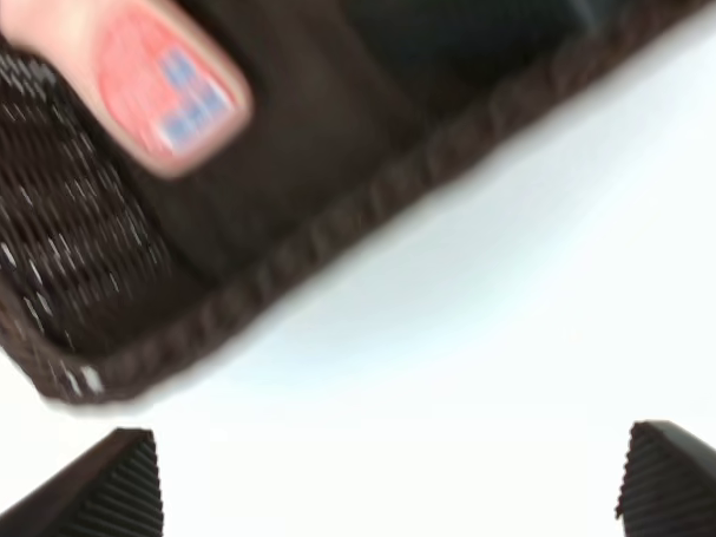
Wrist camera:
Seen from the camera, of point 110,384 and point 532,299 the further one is point 532,299.
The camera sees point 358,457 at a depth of 11.9 in.
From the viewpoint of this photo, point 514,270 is 11.4 in away.
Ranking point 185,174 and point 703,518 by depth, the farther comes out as point 185,174.
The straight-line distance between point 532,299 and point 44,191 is 7.6 in.
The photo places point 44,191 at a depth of 10.6 in.
